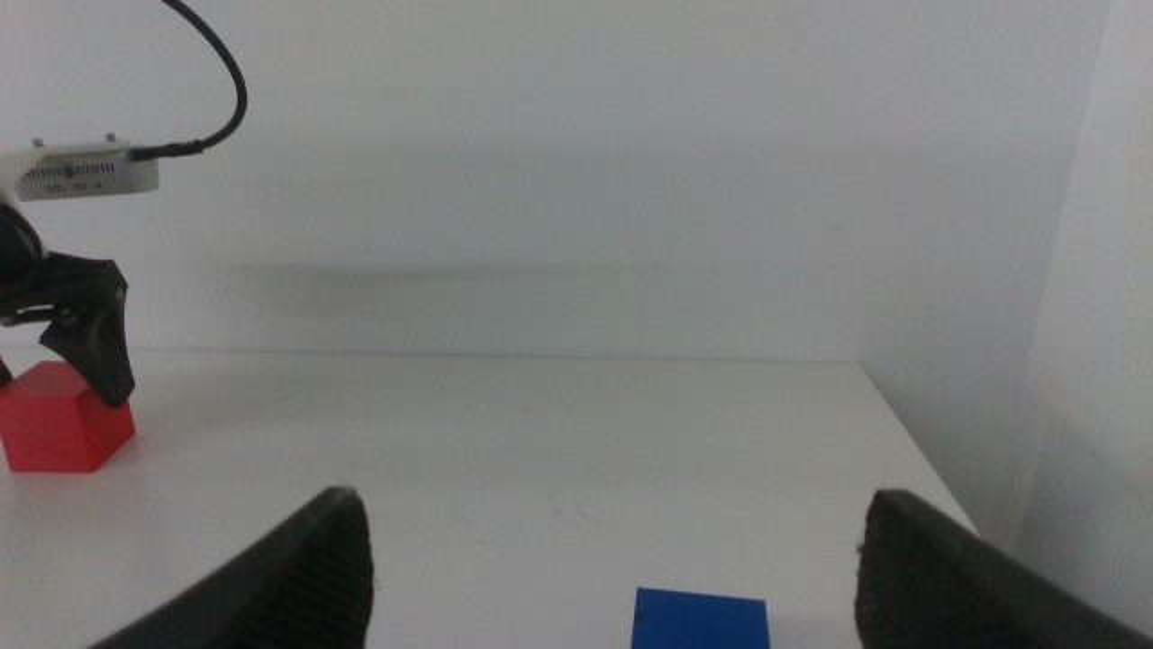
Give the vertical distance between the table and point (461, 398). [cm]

0.0

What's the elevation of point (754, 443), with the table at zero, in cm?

0.0

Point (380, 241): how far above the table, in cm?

9.7

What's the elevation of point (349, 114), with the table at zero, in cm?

19.3

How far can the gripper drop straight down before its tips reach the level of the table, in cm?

18.8

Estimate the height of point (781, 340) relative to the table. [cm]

1.9

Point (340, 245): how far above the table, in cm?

9.3

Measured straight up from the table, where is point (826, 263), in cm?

8.3

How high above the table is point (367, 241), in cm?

9.7

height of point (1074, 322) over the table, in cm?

5.3

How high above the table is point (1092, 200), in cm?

13.9

